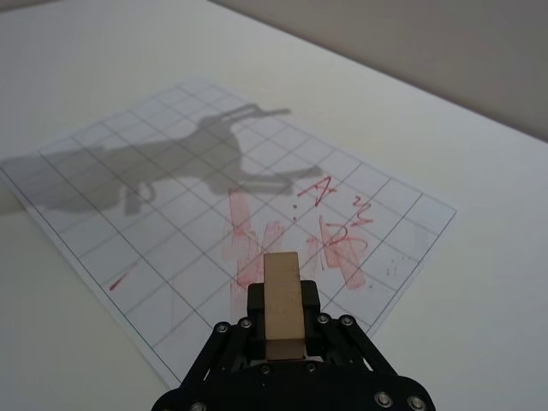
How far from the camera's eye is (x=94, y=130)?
30.0 centimetres

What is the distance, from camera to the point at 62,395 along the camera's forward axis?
172 millimetres

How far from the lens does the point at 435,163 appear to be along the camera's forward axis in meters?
0.260

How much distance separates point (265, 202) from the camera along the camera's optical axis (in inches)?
9.58

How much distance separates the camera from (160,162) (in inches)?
10.75

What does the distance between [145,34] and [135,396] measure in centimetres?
38.3

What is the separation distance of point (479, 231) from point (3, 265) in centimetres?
31.5

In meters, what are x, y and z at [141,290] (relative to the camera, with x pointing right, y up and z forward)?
(-0.082, -0.052, 0.206)

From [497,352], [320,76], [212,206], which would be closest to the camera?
[497,352]

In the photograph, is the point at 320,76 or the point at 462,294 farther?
the point at 320,76

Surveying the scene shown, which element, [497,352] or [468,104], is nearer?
[497,352]

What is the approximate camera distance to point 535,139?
0.274 metres

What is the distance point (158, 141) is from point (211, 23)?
0.204 metres

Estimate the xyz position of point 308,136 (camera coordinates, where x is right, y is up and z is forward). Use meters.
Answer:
(0.028, 0.058, 0.284)

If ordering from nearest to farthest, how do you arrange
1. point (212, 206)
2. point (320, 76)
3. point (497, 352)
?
point (497, 352)
point (212, 206)
point (320, 76)

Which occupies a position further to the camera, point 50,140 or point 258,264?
point 50,140

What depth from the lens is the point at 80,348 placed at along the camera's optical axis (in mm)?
186

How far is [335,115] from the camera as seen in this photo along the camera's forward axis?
0.298m

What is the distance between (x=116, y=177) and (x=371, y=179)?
0.199m

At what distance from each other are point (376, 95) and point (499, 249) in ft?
0.559

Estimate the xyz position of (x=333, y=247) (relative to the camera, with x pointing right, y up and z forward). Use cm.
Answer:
(3.8, -2.7, 22.0)

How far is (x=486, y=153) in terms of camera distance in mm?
265

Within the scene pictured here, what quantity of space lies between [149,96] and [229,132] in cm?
9.9
